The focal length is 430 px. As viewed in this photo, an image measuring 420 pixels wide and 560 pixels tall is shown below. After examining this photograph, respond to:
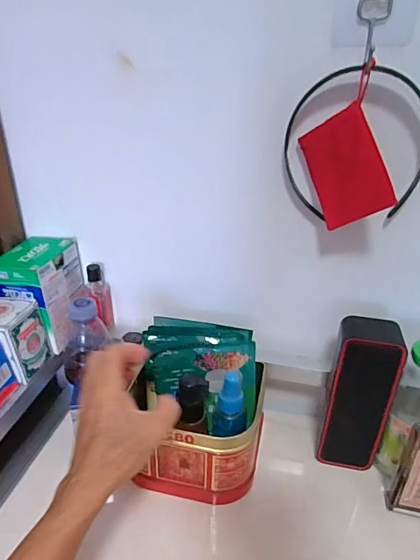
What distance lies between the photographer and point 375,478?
0.475 m

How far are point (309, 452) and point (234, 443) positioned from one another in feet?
0.484

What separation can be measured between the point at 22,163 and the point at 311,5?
0.340m

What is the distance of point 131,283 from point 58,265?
91 mm

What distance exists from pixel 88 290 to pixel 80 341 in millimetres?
77

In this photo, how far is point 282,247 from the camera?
1.579 ft

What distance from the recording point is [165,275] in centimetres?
53.5

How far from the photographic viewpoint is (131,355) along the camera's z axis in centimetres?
39.4

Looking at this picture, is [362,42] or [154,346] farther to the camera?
[154,346]

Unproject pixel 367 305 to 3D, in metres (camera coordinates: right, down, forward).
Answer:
(0.181, 0.030, 0.494)

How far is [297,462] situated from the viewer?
500 millimetres

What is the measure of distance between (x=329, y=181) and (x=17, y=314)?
34.3 centimetres

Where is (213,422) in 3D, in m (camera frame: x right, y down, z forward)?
(0.004, 0.165, 0.487)

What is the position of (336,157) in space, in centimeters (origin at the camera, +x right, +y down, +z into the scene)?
(11.5, -11.0, 40.3)

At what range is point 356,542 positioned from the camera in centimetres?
41.7

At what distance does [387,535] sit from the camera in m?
0.421

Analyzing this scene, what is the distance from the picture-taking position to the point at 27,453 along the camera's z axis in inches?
19.30

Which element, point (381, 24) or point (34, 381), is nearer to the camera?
point (381, 24)

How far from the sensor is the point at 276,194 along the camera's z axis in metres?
0.463

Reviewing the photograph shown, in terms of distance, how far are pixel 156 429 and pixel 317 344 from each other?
24.9cm

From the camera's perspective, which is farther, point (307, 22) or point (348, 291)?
point (348, 291)
